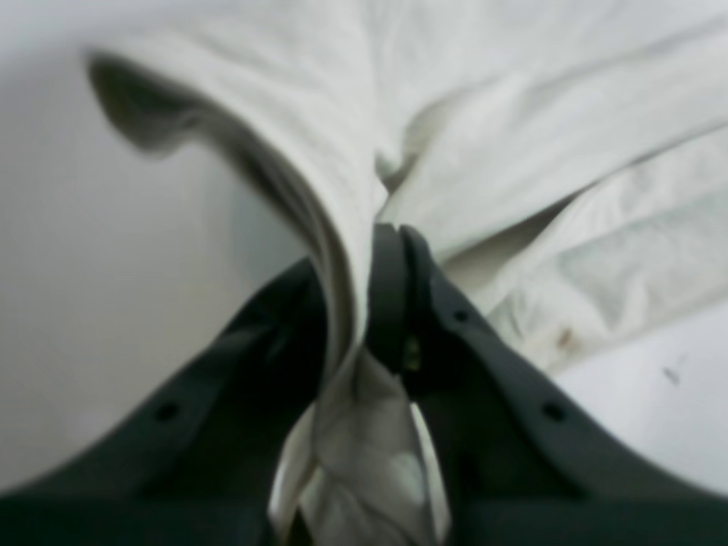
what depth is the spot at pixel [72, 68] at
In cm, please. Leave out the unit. 12.8
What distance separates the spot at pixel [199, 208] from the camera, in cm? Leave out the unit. 14.2
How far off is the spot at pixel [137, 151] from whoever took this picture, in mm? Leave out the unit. 136
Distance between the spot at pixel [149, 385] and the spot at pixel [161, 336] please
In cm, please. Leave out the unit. 1.8
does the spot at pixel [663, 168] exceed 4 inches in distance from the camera yes
